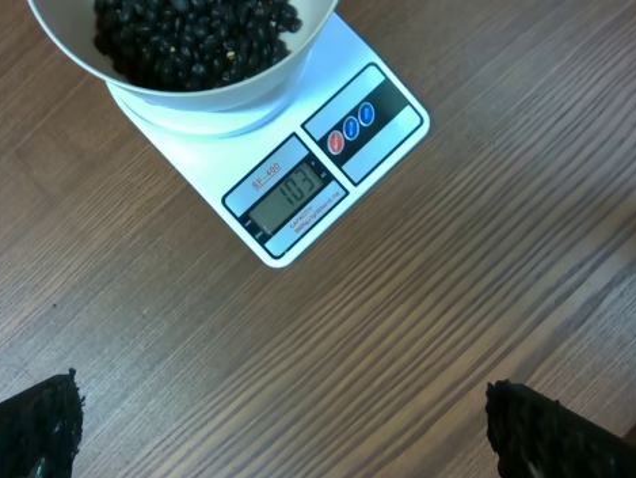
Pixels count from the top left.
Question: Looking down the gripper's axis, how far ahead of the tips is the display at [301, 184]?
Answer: Something like 212 millimetres.

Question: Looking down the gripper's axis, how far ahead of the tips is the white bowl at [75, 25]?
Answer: Something like 203 millimetres.

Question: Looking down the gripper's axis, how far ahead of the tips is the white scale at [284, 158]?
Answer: Something like 218 millimetres.

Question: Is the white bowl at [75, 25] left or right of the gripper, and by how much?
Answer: Close to 124 millimetres left.

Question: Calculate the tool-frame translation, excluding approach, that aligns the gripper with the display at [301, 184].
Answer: You'd move 4 millimetres right and 20 millimetres down.

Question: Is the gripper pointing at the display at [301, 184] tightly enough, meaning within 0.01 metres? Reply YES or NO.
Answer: NO

